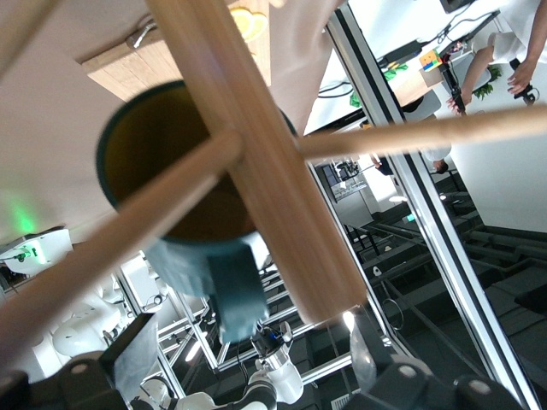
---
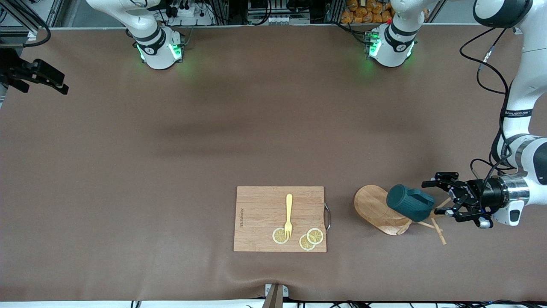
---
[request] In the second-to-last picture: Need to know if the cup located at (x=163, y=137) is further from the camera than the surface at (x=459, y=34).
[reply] no
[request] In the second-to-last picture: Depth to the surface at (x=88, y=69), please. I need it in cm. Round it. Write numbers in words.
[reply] thirty-nine centimetres
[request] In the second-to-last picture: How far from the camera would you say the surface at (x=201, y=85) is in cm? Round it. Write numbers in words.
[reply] eleven centimetres
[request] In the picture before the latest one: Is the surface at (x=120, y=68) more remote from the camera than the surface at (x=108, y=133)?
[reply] yes
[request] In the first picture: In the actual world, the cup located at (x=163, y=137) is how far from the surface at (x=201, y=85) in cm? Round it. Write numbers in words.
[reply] six centimetres
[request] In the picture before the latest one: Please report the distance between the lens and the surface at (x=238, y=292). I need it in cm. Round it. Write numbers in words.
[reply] thirteen centimetres
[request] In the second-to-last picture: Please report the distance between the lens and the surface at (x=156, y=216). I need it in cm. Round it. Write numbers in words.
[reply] eight centimetres
